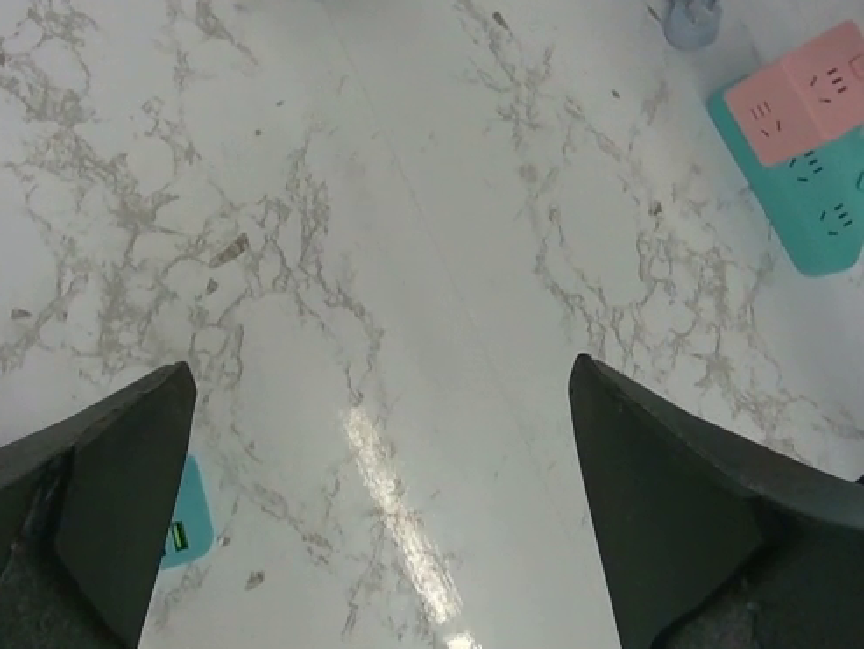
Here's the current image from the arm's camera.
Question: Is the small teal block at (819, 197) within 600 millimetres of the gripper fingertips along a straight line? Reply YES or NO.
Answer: YES

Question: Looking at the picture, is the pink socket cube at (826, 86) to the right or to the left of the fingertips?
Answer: right

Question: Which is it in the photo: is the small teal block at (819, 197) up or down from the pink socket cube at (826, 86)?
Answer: down

